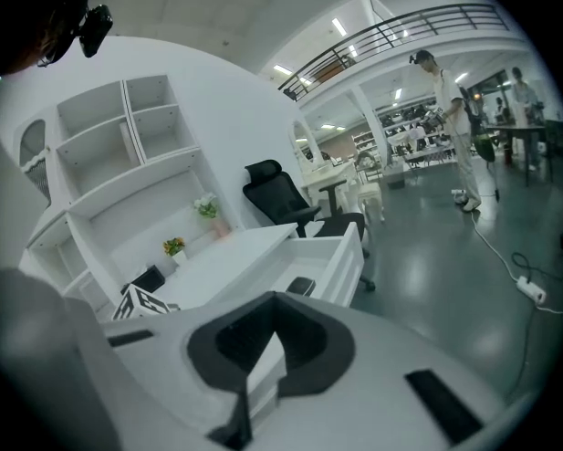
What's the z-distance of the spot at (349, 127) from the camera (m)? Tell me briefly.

Depth: 3.50 meters.

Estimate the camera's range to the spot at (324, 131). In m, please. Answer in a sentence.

Its depth is about 3.93 meters.

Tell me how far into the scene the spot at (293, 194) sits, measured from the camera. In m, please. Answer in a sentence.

I'd estimate 1.21 meters.

